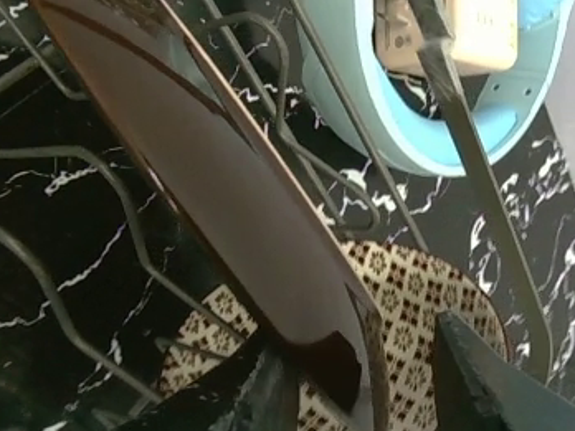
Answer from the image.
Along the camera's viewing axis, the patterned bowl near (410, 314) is 23.4 cm out.
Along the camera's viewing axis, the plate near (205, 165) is 11.0 cm out.
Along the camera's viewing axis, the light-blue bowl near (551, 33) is 35.8 cm out.
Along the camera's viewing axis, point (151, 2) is 11.3 cm out.
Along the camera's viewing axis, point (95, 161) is 24.7 cm out.
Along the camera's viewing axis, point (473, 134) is 20.7 cm out.
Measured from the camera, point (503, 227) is 22.5 cm away.
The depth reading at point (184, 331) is 24.5 cm.
